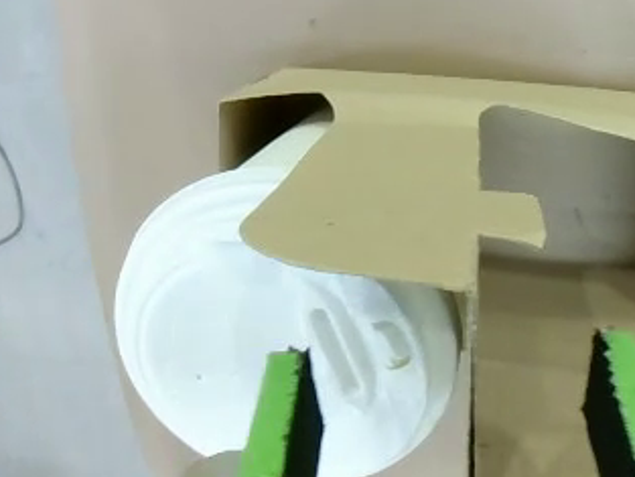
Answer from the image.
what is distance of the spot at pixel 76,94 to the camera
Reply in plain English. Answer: Measured from the camera, the spot at pixel 76,94 is 353 mm away.
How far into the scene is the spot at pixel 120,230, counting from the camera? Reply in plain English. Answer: As far as I can tell, the spot at pixel 120,230 is 374 mm from the camera.
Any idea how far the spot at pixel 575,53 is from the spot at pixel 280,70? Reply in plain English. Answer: The spot at pixel 280,70 lies at a distance from the spot at pixel 575,53 of about 130 mm.
